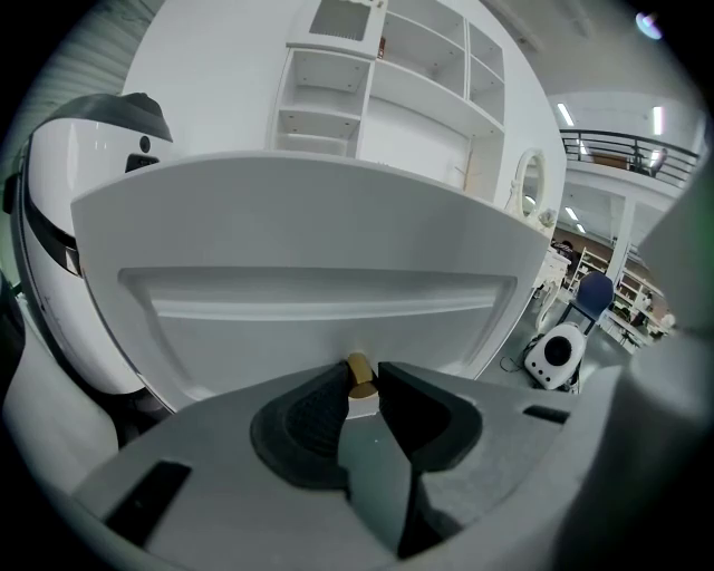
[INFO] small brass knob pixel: 358,371
